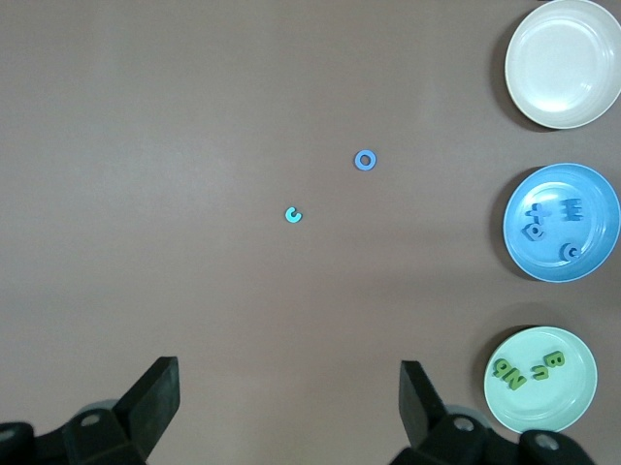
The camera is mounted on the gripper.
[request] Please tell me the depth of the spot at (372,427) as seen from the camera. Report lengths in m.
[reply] 0.669 m
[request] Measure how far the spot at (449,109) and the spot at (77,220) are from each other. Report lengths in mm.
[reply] 642 mm
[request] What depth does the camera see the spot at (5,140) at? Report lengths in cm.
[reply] 60.2 cm
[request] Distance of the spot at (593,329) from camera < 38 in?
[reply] Yep
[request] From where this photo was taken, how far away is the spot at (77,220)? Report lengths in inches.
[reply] 24.3 in
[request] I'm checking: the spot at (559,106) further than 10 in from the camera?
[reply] Yep
